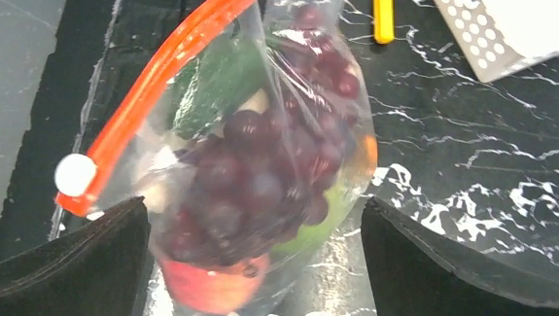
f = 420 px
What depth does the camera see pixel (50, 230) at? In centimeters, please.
About 37.1cm.
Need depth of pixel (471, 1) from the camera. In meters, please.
Somewhere near 0.362m.
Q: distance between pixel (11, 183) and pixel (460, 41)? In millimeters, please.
Somewhere around 448mm.
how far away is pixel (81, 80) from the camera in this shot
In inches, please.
It's about 15.8in away.
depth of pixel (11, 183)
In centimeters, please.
It's 37.8cm away.
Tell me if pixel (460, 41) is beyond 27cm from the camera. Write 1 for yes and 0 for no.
1
